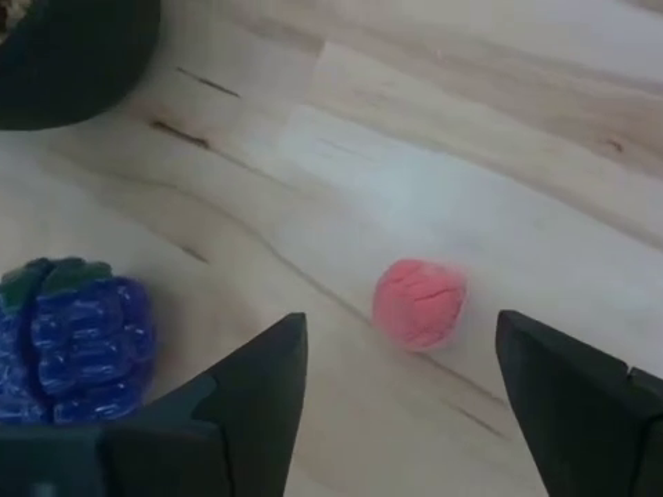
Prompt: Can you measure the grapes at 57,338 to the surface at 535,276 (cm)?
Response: 13.4 centimetres

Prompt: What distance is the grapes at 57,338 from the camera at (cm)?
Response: 12.2 centimetres

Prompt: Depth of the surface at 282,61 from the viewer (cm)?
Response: 15.8 centimetres

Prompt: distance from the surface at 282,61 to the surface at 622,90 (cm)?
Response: 11.0 centimetres

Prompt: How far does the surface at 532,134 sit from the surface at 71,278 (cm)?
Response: 14.2 centimetres

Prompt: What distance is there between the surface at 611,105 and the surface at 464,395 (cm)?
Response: 9.8 centimetres

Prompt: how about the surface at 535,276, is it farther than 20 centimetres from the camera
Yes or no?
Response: no

